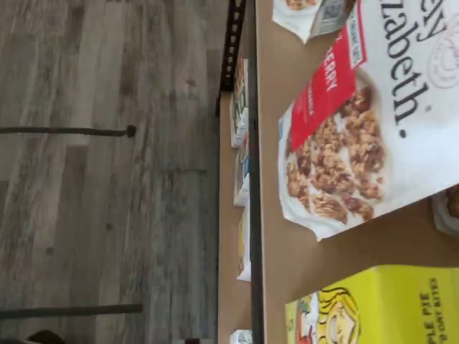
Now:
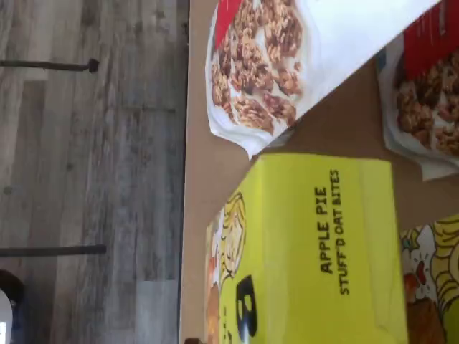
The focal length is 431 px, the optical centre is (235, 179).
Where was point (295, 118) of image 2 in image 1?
[373, 216]
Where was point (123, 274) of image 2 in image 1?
[159, 333]
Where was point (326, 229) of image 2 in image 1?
[432, 327]
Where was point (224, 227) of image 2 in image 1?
[321, 312]
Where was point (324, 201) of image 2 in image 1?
[428, 304]
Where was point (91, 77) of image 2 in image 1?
[129, 141]
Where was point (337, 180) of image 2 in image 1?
[436, 287]
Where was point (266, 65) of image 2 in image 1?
[349, 175]
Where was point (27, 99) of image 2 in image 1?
[70, 163]
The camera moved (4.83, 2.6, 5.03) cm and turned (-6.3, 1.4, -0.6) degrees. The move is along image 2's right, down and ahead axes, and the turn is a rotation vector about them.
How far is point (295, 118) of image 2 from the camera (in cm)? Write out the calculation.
In image 1: (373, 216)
Lens distortion: small
Without the rotation = (373, 216) rotated by (6.3, -1.4, 0.6) degrees = (361, 170)
Parallax in x = 361 − 295 = 66 px
Pixels from centre = 361 − 235 = 126 px
Depth = (focal length × move right − pixels from centre × move ahead) ÷ parallax = (431 × 4.83 − 126 × 5.03) ÷ 66 = (2081.73 − 633.78) ÷ 66 = 1447.95 ÷ 66 = 21.9 cm
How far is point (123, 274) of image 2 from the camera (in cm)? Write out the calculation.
In image 1: (159, 333)
Lens distortion: small
Without the rotation = (159, 333) rotated by (6.3, -1.4, 0.6) degrees = (149, 281)
Parallax in x = 149 − 123 = 26 px
Pixels from centre = 149 − 235 = -86 px
Depth = (focal length × move right − pixels from centre × move ahead) ÷ parallax = (431 × 4.83 − (-86) × 5.03) ÷ 26 = (2081.73 − (-432.58)) ÷ 26 = 2514.31 ÷ 26 = 96.7 cm
